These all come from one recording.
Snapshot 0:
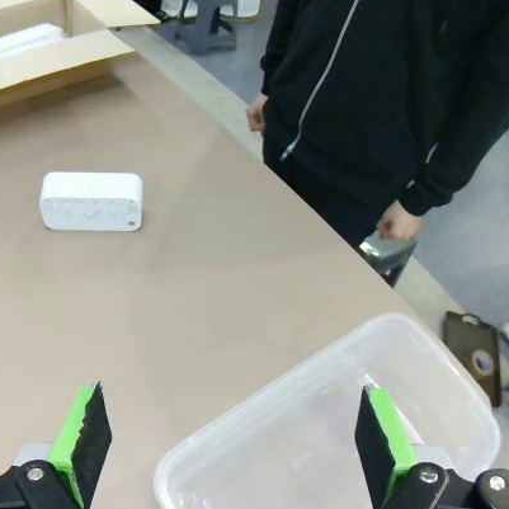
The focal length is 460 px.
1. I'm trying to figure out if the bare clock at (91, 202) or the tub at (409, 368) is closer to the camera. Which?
tub
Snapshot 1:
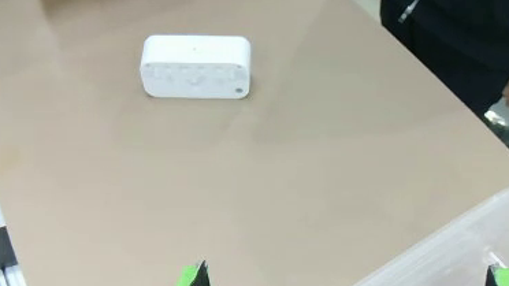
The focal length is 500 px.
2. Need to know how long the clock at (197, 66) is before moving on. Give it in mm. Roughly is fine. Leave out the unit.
136
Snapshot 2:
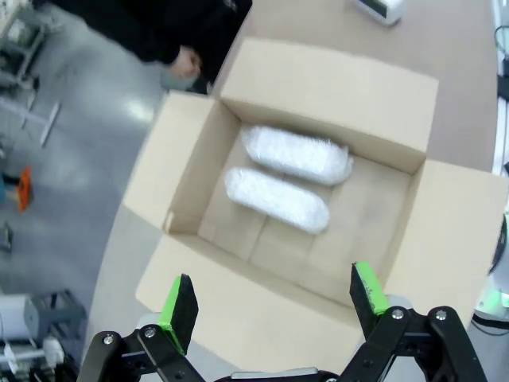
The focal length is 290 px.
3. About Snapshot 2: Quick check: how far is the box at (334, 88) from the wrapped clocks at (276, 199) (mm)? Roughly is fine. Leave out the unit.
193
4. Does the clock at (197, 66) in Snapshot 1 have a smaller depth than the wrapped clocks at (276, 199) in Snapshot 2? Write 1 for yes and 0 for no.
0
